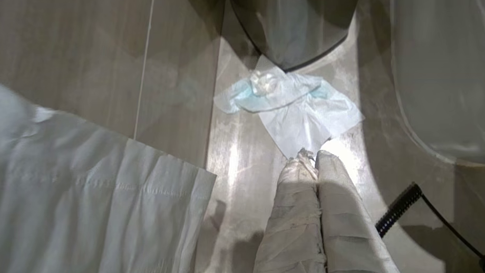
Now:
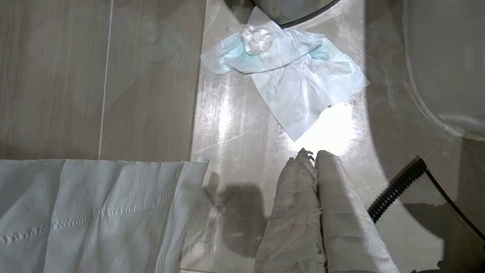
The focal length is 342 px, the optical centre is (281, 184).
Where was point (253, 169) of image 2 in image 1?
[260, 197]
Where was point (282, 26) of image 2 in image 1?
[285, 71]
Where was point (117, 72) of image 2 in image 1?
[146, 106]
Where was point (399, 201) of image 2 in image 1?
[398, 225]
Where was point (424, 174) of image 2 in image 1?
[420, 198]
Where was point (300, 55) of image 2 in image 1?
[301, 95]
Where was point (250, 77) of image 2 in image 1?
[258, 115]
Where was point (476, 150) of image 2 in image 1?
[468, 175]
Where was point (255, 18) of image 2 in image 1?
[261, 65]
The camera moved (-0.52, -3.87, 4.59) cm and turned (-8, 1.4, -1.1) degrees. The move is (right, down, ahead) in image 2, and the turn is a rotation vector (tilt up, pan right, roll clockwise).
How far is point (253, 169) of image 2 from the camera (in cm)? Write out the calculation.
In image 1: (260, 197)
Lens distortion: small
With the camera's turn undone = (260, 197) rotated by (8, -1.4, 1.1) degrees = (252, 149)
Shift in y = 149 - 169 = -20 px
Pixels from centre = 149 - 184 = -35 px
Depth = (focal length * move down - pixels from centre * move ahead) / shift = (342 * (-3.87) - (-35) * 4.59) / (-20) = (-1323.54 - (-160.65)) / (-20) = -1162.89 / (-20) = 58.1 cm
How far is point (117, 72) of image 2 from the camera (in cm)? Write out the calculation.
In image 1: (146, 106)
Lens distortion: small
With the camera's turn undone = (146, 106) rotated by (8, -1.4, 1.1) degrees = (132, 50)
Shift in y = 50 - 72 = -22 px
Pixels from centre = 50 - 184 = -134 px
Depth = (focal length * move down - pixels from centre * move ahead) / shift = (342 * (-3.87) - (-134) * 4.59) / (-22) = (-1323.54 - (-615.06)) / (-22) = -708.48 / (-22) = 32.2 cm
